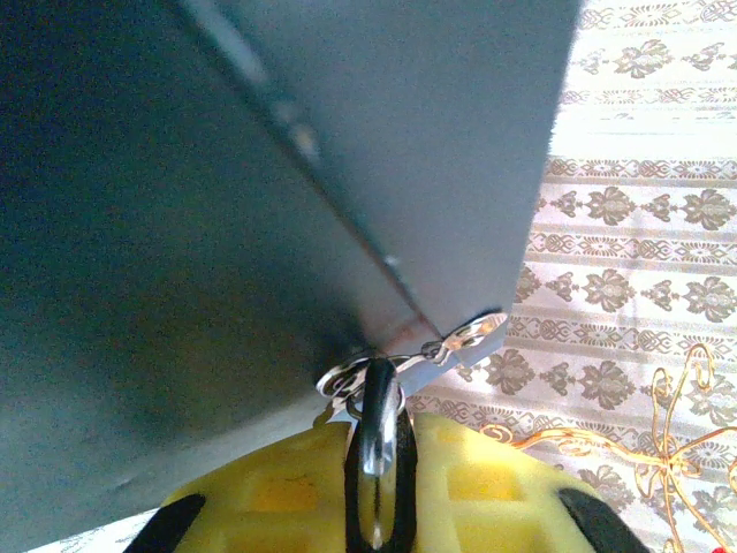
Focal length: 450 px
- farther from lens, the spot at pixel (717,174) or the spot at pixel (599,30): spot at pixel (717,174)
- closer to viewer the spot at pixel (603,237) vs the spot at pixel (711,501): spot at pixel (711,501)
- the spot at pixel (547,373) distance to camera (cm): 65.7
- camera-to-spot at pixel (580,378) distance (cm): 64.5
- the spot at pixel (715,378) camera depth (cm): 60.6
